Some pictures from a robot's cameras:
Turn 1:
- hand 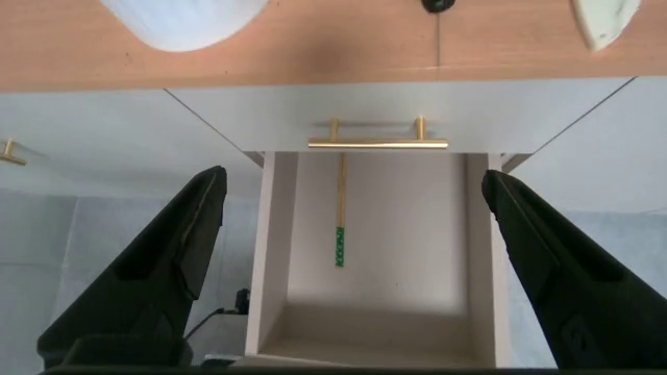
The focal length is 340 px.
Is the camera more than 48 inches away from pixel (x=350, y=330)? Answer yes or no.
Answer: No.
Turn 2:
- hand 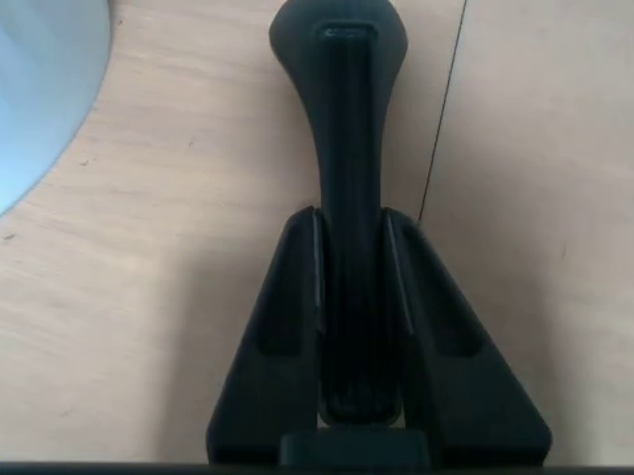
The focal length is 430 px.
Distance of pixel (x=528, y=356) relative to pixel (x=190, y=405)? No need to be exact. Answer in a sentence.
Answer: A string stretched from pixel (x=190, y=405) to pixel (x=528, y=356) would measure 5 inches.
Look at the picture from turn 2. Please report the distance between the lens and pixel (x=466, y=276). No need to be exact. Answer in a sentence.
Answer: Along the camera's viewing axis, pixel (x=466, y=276) is 6 inches out.
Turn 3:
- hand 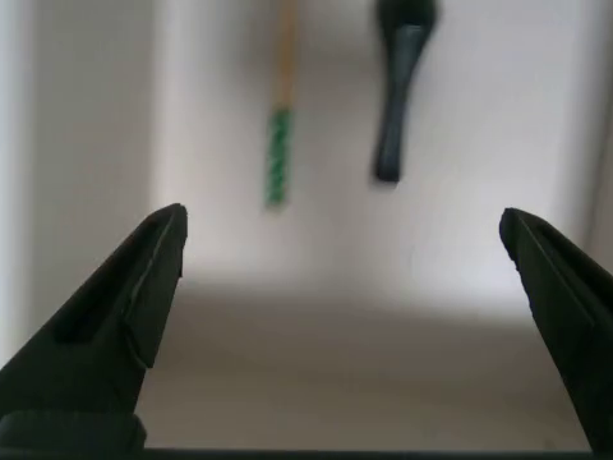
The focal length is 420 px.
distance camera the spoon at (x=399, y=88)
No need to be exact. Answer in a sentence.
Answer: The picture puts the spoon at (x=399, y=88) at a depth of 12 inches.
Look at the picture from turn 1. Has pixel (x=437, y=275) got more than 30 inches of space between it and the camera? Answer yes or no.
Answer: No.
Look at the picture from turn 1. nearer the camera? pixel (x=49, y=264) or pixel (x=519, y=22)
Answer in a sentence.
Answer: Of pixel (x=49, y=264) and pixel (x=519, y=22), the lower depth value goes to pixel (x=519, y=22).
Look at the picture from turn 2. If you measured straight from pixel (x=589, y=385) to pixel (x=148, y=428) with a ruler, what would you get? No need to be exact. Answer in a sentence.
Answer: A straight line from pixel (x=589, y=385) to pixel (x=148, y=428) would be 6 inches long.
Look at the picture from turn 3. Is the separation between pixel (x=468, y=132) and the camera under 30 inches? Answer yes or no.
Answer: Yes.
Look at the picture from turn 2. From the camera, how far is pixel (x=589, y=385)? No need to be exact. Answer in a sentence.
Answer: Pixel (x=589, y=385) appears at a camera distance of 6 inches.
